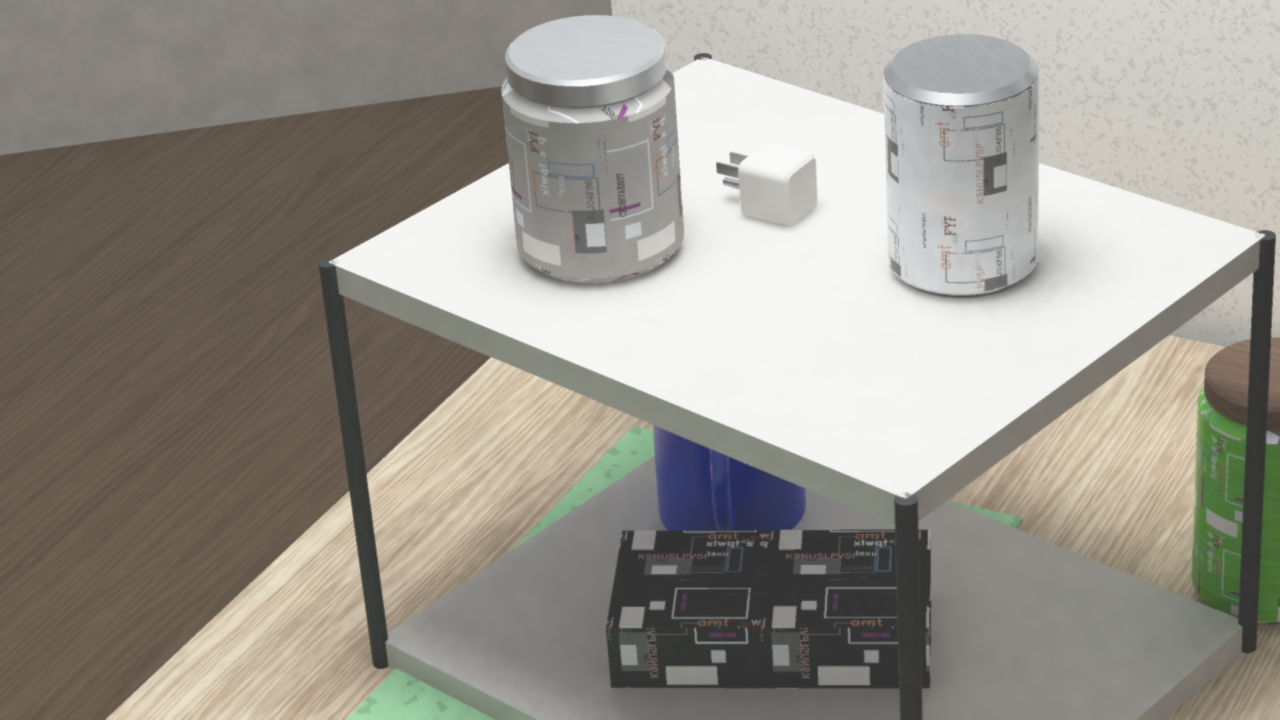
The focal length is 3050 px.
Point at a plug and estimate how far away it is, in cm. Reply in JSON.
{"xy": [773, 183], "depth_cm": 154.3}
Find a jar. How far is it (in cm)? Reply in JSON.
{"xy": [593, 148], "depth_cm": 147.2}
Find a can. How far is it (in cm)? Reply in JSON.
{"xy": [962, 164], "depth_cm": 143.9}
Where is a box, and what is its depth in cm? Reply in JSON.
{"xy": [760, 609], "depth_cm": 160.6}
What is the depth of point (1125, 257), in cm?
150.5
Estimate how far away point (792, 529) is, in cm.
174.1
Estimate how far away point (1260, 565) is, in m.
1.64
